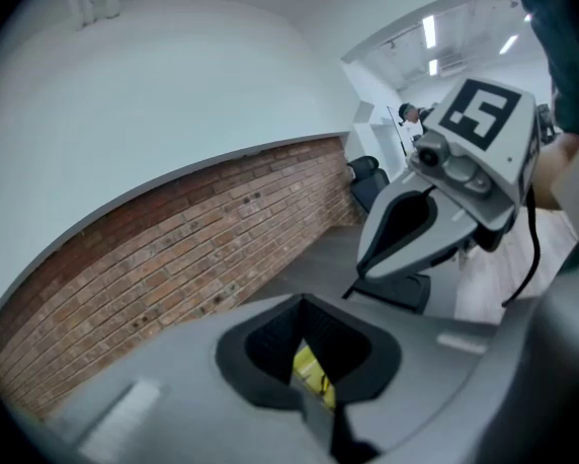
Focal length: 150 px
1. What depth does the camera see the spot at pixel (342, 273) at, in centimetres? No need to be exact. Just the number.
62
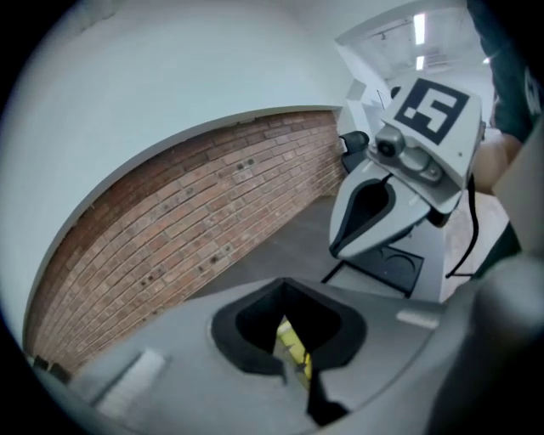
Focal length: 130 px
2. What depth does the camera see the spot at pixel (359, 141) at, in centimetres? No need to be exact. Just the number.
84
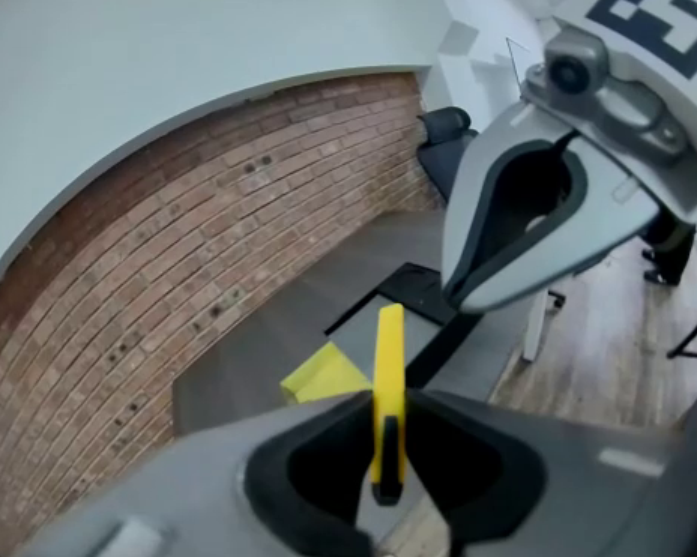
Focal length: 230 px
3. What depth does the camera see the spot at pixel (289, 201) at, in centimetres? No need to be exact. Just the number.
83
